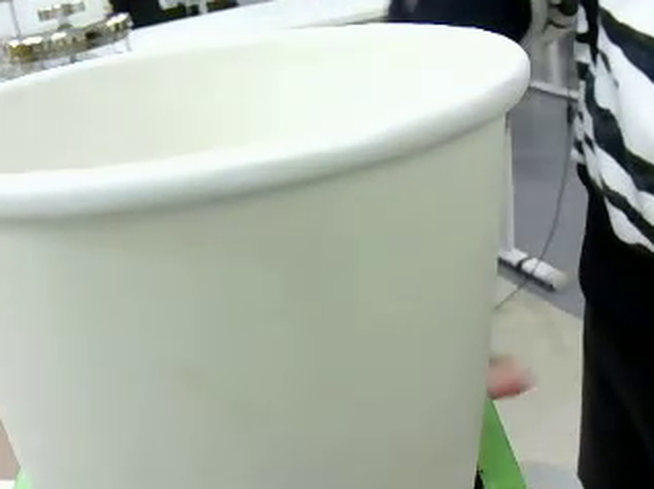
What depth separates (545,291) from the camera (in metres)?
2.128

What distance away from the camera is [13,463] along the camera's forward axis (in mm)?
318

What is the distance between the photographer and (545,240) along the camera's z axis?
2365mm

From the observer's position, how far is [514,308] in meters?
2.055
